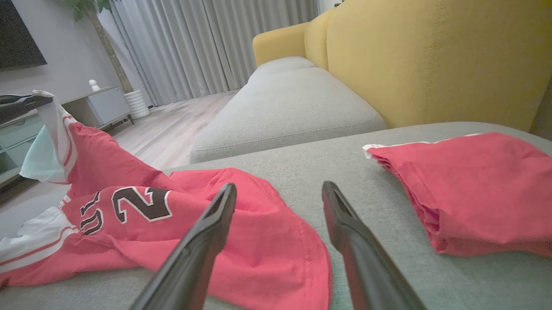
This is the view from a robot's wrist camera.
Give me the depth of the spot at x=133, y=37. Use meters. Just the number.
3.131

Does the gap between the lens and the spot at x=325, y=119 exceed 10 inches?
Yes.

